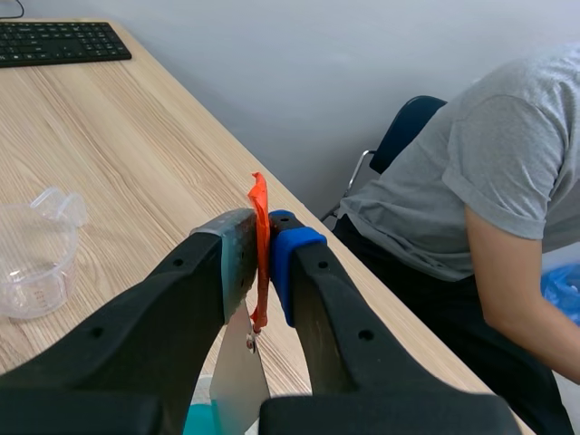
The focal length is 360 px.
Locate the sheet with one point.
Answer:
(237, 381)

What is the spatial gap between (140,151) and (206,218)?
0.160 meters

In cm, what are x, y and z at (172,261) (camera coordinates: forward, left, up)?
(8.7, 3.0, -1.1)

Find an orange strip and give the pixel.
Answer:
(260, 204)

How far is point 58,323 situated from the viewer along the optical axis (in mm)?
361

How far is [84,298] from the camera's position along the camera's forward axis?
385mm

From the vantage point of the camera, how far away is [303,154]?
104.5 centimetres

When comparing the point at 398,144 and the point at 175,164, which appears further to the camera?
the point at 398,144

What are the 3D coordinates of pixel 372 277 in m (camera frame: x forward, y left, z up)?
(0.536, -0.116, -0.093)

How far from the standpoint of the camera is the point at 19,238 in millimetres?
401

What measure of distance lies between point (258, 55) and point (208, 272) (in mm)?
840

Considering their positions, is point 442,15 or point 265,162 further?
point 265,162

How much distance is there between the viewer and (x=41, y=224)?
1.369 feet

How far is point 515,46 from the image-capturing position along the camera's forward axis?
824mm

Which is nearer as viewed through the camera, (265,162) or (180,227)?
(180,227)

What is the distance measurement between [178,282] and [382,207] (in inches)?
28.51

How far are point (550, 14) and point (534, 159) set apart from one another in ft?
1.688

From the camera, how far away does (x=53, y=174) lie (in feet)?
1.550

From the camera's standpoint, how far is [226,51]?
0.823m
